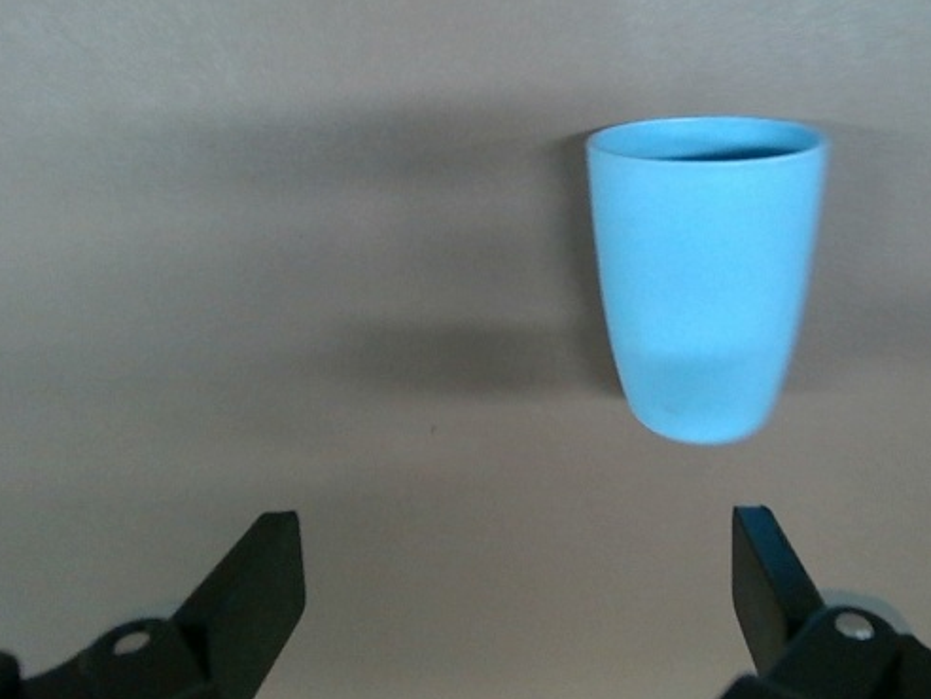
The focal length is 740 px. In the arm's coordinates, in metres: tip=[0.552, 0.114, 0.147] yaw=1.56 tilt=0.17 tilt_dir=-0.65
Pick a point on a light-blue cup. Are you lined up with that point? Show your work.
Light-blue cup: at (702, 197)
Where the gripper would land: (573, 313)
Offset right in the picture: about 0.045 m
Offset up in the picture: about 0.059 m
Picture right, in the arm's axes = (cos(yaw), sin(yaw)) = (cos(1.56), sin(1.56)) = (0.011, 1.000)
Picture up, in the arm's axes = (-sin(yaw), cos(yaw)) = (-1.000, 0.011)
Move = offset right * picture right + offset up * picture up = 0.045 * (0.011, 1.000) + 0.059 * (-1.000, 0.011) = (-0.059, 0.046) m
New position = tip + move = (0.552, 0.114) + (-0.059, 0.046) = (0.493, 0.160) m
Length of the move = sqrt((-0.059)^2 + 0.046^2) = 0.075 m
Lined up (within 0.02 m)? 0.075 >= 0.02, so no
